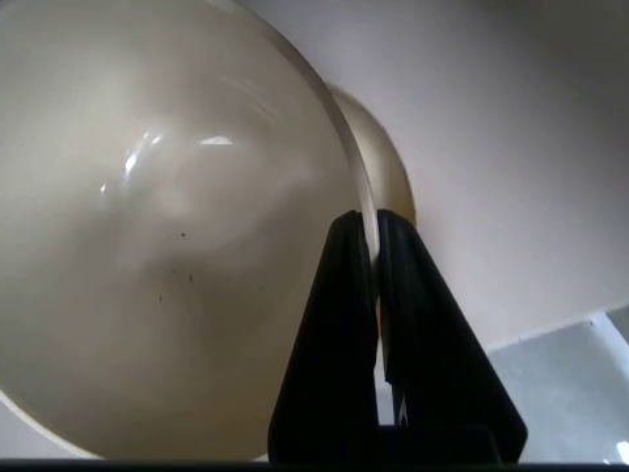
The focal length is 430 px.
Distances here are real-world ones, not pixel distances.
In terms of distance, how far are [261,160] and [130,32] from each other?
65 mm

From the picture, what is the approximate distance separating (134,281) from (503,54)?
0.202 metres

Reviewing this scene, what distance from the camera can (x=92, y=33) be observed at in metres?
0.156

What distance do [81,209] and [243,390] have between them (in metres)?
0.104

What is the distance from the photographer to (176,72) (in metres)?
0.167

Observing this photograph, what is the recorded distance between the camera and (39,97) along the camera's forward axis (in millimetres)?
165

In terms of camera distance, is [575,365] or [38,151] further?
[575,365]

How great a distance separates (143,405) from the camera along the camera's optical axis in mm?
173

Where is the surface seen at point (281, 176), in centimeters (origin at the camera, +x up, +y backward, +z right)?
(2.5, -17.8, -1.3)

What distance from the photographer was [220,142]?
186mm

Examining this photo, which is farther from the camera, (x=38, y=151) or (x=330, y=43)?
(x=330, y=43)

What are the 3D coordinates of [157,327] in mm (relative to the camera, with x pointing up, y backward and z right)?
(-40, -190, -68)

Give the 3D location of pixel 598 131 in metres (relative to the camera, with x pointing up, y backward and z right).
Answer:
(0.046, -0.181, 0.126)

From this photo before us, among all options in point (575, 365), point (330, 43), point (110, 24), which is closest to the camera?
point (110, 24)

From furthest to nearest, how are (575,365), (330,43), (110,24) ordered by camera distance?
(575,365), (330,43), (110,24)

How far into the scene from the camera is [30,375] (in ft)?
0.545

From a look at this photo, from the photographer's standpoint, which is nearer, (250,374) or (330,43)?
(250,374)

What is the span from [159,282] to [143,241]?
0.020 m

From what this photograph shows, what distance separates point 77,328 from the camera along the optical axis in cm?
18.3

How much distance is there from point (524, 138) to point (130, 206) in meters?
0.182

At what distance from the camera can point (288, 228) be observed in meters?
0.180

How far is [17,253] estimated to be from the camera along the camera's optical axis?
17.8 centimetres

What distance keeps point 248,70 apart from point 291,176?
0.043 metres
